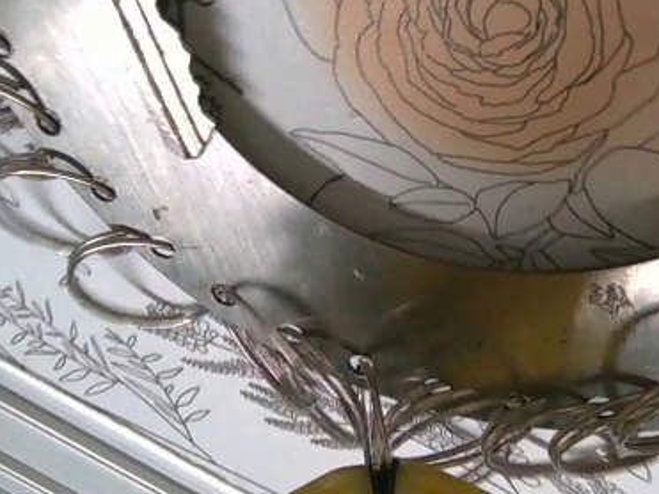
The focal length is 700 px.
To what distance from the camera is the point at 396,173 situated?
0.291 ft

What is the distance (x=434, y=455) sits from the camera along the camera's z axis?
118mm

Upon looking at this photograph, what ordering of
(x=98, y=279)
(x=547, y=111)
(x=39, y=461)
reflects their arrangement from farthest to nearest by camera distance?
(x=39, y=461), (x=98, y=279), (x=547, y=111)

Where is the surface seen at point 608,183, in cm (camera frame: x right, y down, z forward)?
(3.3, -0.7, 7.9)

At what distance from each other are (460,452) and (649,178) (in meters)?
0.059

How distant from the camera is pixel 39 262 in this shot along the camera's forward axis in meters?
0.125

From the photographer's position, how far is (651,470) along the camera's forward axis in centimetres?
10.4

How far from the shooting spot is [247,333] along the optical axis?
0.382ft

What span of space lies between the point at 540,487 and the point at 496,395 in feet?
0.079

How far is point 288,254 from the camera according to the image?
0.334 feet

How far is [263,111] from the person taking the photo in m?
0.090

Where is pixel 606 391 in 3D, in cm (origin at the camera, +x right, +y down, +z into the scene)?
(4.0, 2.1, 9.7)

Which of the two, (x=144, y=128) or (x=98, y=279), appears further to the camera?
(x=98, y=279)

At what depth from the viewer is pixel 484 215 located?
0.088 m

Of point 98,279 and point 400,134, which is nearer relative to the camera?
point 400,134

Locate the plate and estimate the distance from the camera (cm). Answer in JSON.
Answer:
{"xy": [331, 254], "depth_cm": 9.9}

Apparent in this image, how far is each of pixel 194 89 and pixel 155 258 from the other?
0.033 meters

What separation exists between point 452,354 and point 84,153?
2.46 inches
